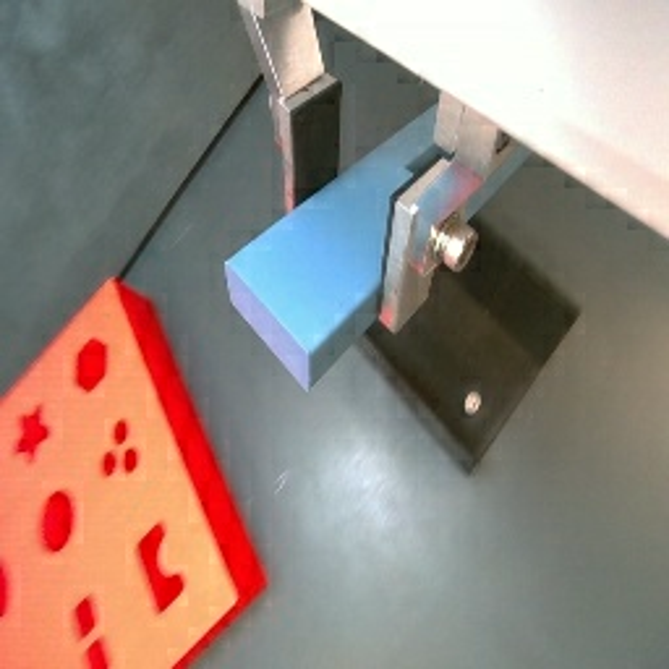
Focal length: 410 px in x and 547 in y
At what distance from the camera does the surface at (382, 521) appear? In cm, please. Answer: 30.0 centimeters
What's the depth of the surface at (160, 286) in this frame? In cm, please. Answer: 39.8 centimeters
Could you estimate how far the surface at (186, 71) is from the camera? In cm, please. Answer: 37.9 centimeters
how far is the surface at (367, 638) from the surface at (492, 262) in real life
In cm, please. Answer: 21.7 centimeters
Please report the distance between the lens and the surface at (492, 262). In cm, please. Answer: 28.2 centimeters
How far is the surface at (79, 638) from me, looking through this camera? In cm, please. Answer: 29.8 centimeters
Estimate the real-world distance between the surface at (382, 521) and the surface at (160, 286). In cm, please. Answer: 26.5 centimeters
